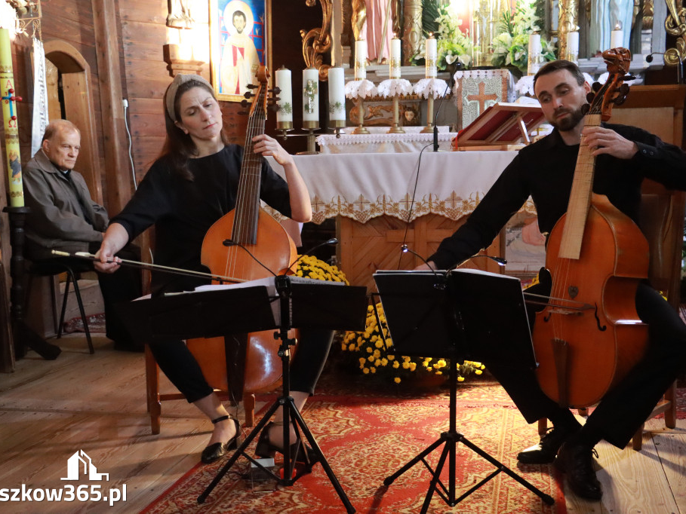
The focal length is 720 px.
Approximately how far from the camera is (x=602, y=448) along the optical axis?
265cm

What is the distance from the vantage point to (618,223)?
2.17 meters

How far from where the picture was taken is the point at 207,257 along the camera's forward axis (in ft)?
8.10

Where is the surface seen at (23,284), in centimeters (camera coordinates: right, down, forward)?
(-182, 16, 412)

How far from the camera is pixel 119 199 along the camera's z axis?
6.19m

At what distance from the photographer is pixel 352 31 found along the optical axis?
521 centimetres

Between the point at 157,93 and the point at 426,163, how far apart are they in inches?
155

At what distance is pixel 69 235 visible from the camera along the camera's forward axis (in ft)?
13.7

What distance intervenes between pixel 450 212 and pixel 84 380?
2051 mm

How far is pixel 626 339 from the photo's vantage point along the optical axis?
7.01 feet

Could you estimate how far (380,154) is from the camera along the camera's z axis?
352 centimetres

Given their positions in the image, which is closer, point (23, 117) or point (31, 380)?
point (31, 380)

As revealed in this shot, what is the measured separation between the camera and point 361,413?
3033mm

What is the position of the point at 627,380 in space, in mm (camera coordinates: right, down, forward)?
(873, 381, 2208)

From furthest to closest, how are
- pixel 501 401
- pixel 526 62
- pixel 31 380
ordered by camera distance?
pixel 526 62
pixel 31 380
pixel 501 401

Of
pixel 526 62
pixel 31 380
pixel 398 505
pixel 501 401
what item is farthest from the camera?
pixel 526 62

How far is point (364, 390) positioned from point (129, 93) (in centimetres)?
422

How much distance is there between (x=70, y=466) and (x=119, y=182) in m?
4.00

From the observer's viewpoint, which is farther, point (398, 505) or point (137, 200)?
point (137, 200)

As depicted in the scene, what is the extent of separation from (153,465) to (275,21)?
5766 millimetres

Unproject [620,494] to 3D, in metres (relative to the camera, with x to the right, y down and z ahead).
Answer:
(0.87, 0.74, 2.26)

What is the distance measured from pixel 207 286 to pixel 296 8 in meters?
6.03

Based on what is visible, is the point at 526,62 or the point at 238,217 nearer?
the point at 238,217
